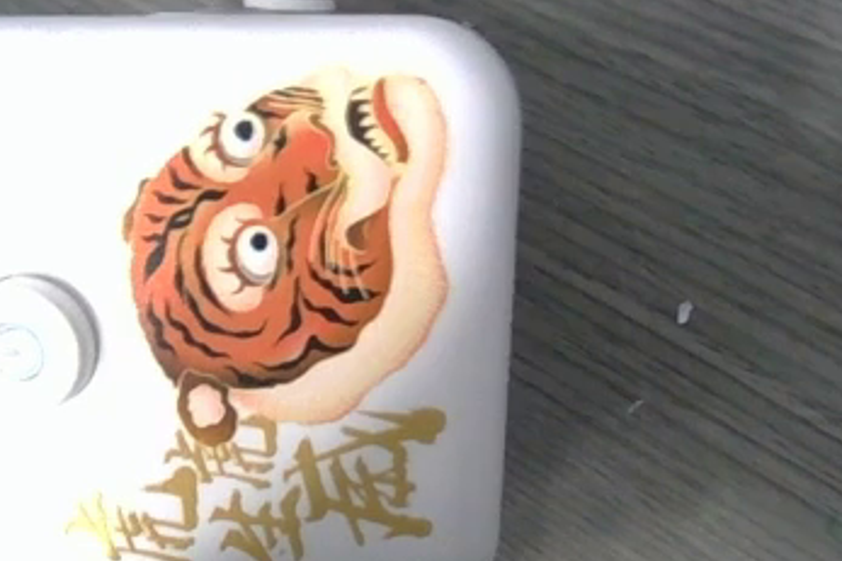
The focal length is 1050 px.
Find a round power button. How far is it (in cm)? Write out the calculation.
Position in the image: (44, 336)
Edge pixels: (42, 278), (42, 404)
Span in pixels = 404 - 278 = 126 px
True span ≈ 1.1 cm
Depth = focal length × true span / span in pixels = 1050 × 1.1 / 126 = 9.2 cm
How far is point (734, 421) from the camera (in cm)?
15.9
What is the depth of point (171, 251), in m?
0.09
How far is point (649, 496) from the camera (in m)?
0.17
